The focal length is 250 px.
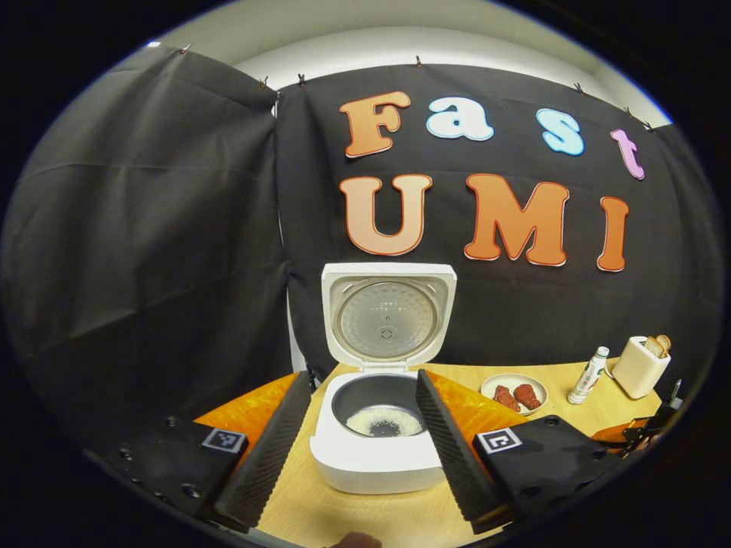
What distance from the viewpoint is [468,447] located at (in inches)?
2.47

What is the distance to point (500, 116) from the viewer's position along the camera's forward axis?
56.1 cm

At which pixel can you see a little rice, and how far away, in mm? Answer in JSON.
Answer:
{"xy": [383, 420], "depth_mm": 438}

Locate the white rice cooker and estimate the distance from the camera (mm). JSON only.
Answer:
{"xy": [377, 457], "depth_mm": 220}

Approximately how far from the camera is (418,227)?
0.771m

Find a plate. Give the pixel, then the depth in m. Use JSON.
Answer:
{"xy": [514, 384], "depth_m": 0.541}

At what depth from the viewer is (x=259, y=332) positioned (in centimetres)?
84.8

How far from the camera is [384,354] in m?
0.497

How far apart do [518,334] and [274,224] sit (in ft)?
3.378

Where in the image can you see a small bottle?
[588, 375]

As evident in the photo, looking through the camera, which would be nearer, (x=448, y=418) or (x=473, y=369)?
(x=448, y=418)

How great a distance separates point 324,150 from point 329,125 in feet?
0.426

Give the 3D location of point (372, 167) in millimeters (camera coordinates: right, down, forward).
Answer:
(27, -430, 796)

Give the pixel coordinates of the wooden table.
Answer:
[346,517]

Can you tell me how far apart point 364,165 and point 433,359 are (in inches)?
33.01

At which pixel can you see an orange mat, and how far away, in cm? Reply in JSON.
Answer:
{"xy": [255, 411], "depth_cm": 9.0}

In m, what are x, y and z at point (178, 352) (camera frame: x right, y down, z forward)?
(-0.515, 0.246, 0.494)

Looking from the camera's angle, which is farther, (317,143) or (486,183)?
(317,143)

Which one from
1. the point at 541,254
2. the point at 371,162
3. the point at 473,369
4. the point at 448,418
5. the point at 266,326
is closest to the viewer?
the point at 448,418

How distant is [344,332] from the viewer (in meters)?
0.474

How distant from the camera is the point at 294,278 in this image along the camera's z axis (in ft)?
3.369

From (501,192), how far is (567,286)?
16.07 inches

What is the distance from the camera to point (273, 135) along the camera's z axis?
880 mm
